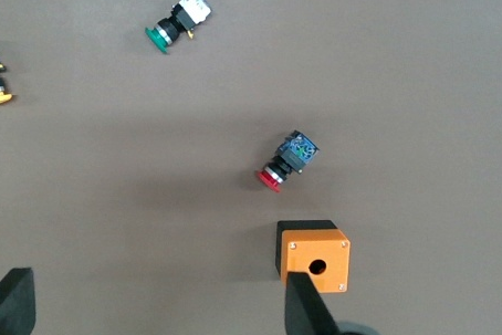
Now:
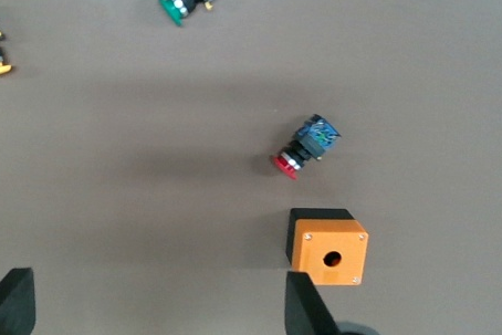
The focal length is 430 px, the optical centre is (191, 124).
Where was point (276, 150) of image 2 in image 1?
[261, 166]
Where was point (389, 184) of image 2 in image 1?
[370, 194]
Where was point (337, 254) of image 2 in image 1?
[322, 262]
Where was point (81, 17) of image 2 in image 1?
[75, 48]
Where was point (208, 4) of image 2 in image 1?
[190, 33]
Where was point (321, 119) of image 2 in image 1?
[300, 135]
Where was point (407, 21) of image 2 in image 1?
[374, 42]
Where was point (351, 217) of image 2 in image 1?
[334, 227]
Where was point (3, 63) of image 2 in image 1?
[5, 92]
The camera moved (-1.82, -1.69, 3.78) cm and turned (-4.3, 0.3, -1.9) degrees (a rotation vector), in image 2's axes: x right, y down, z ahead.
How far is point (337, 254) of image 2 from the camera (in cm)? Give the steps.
In image 1: (322, 262)
Lens distortion: small
With the camera's turn undone = (322, 262) rotated by (4.3, -0.3, 1.9) degrees = (313, 231)
Disparity in x = 313 - 337 = -24 px
Pixels from centre = 313 - 191 = 122 px
Depth = (focal length × move right - pixels from centre × move ahead) / disparity = (430 × (-1.82) - 122 × 3.78) / (-24) = (-782.6 - 461.16) / (-24) = -1243.76 / (-24) = 51.8 cm
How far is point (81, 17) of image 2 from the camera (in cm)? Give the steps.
In image 1: (75, 48)
Lens distortion: small
With the camera's turn undone = (75, 48) rotated by (4.3, -0.3, 1.9) degrees = (74, 10)
Disparity in x = 74 - 81 = -7 px, too small to triangulate
Depth by eye ≈ 48.4 cm
